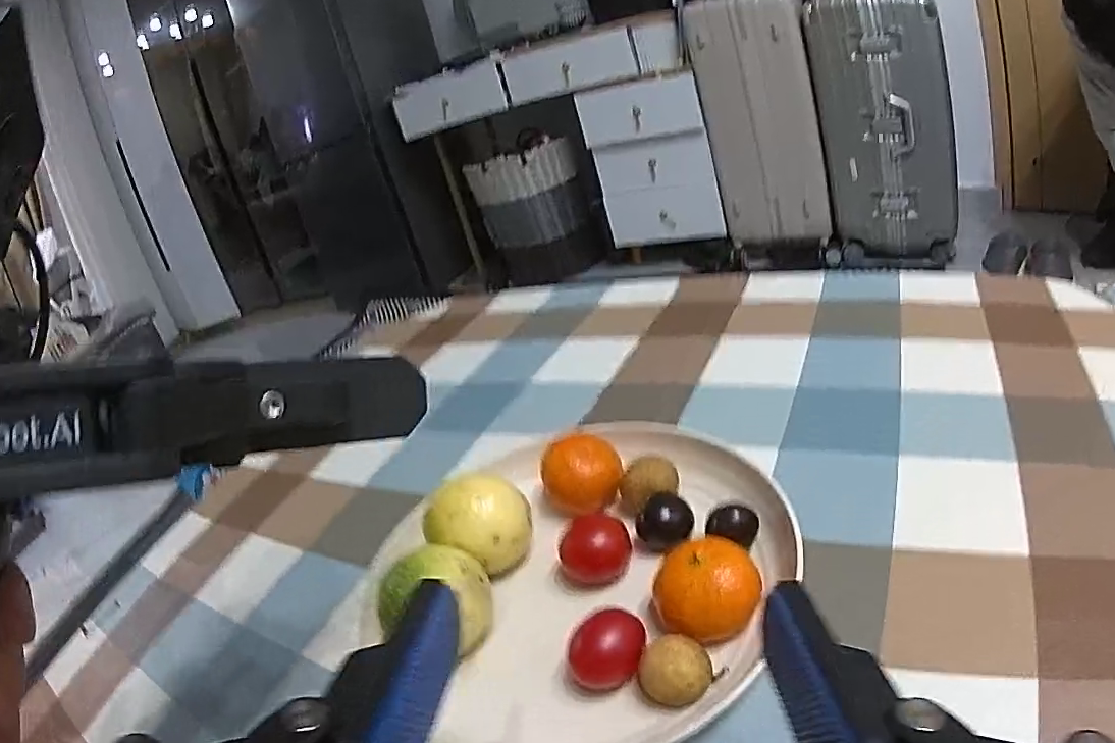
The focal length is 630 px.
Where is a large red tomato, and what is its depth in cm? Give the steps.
Location: (594, 550)
Endpoints: (559, 549), (631, 549)
Size in pixels = 631 - 559 = 72 px
Physical size: about 3.5 cm
Distance from the camera = focal length * physical size / size in pixels = 630 * 3.5 / 72 = 30.6 cm
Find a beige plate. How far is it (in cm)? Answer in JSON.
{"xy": [510, 715], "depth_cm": 25.4}
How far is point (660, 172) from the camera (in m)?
2.016
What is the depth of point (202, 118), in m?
2.775
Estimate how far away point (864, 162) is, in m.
1.714
